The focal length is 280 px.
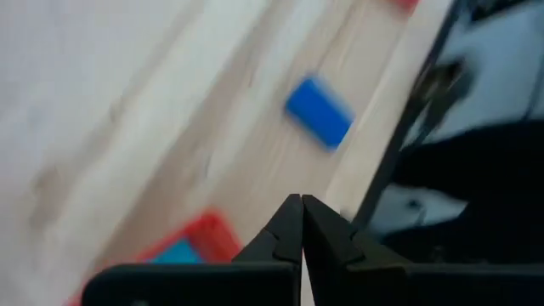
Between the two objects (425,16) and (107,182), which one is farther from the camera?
(425,16)

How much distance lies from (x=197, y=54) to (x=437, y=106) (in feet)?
0.914

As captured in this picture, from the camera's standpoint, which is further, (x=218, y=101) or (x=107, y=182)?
(x=218, y=101)

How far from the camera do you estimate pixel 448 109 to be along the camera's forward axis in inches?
13.15

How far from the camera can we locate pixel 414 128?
0.311 m

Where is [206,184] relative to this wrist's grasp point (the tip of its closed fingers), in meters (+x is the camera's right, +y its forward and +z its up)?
(-0.064, 0.108, -0.004)

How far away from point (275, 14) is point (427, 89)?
0.200 meters

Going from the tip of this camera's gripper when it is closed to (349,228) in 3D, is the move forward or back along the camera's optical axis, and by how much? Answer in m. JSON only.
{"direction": "back", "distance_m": 0.034}

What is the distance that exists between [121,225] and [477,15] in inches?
18.30

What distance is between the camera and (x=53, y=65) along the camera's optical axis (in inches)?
7.09

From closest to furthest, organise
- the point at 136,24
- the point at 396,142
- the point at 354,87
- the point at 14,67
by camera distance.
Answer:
1. the point at 14,67
2. the point at 136,24
3. the point at 354,87
4. the point at 396,142

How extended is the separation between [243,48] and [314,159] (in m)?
0.117

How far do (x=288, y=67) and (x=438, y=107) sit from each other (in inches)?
7.86

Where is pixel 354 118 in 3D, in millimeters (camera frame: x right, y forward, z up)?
(80, 278, 38)

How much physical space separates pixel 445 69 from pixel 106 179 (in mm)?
374

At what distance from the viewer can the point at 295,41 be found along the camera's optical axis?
254mm

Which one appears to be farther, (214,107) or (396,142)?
(396,142)

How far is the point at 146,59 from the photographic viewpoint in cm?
20.3

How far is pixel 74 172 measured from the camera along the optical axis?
7.20 inches

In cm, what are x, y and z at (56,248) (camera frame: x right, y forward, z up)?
(-14.2, 17.8, -6.0)

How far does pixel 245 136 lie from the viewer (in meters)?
0.232

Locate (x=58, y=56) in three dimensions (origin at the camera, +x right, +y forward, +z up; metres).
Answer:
(-0.144, 0.181, 0.066)

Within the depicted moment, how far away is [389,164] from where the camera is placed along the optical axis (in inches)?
11.62

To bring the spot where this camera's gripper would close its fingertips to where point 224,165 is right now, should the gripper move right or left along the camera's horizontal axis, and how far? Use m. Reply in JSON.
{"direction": "left", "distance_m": 0.050}

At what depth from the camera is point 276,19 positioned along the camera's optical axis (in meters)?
0.247

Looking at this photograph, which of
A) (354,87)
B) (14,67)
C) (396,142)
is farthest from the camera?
(396,142)

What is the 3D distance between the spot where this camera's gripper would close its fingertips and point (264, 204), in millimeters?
130
